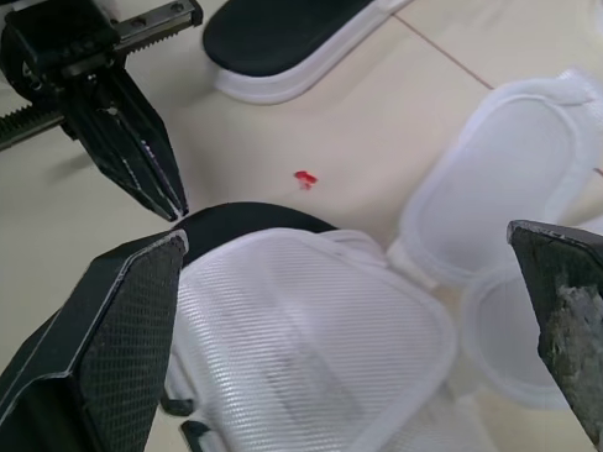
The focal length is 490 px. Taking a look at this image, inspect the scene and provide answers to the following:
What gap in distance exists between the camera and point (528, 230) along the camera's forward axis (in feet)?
0.314

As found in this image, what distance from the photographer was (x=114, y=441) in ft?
0.224

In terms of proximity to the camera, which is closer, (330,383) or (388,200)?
(330,383)

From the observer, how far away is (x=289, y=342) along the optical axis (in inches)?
6.18

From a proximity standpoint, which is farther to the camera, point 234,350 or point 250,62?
point 250,62

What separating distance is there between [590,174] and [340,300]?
0.091 meters

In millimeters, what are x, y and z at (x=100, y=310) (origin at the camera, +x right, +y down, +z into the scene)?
(-28, 12, 67)

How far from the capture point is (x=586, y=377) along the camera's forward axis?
7.6 cm

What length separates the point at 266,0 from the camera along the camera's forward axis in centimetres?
30.4

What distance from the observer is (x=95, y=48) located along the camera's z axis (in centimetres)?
19.8

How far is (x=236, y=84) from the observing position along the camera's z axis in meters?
0.279

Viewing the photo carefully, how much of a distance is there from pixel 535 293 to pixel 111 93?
18.8 cm

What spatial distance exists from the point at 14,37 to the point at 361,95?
0.586 ft

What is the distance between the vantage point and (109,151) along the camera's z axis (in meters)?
0.199

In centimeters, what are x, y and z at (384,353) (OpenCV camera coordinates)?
(2.6, 4.0, 15.2)

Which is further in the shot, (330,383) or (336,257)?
(336,257)

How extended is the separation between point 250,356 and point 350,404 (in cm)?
3.6

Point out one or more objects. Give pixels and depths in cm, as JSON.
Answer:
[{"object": "small red scrap", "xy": [304, 179], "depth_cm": 25.7}]
